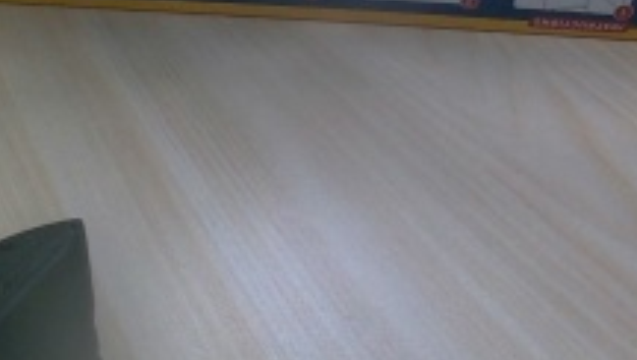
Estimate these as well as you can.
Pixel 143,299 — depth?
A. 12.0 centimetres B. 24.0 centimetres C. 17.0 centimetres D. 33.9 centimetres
C
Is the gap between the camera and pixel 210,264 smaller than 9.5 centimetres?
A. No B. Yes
A
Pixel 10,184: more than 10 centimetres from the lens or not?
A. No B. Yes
B
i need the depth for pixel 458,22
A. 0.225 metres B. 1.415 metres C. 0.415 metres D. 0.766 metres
A
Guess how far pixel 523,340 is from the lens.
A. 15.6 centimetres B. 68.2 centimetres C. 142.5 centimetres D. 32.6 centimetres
A
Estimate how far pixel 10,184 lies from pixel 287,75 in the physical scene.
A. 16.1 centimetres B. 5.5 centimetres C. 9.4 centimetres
C
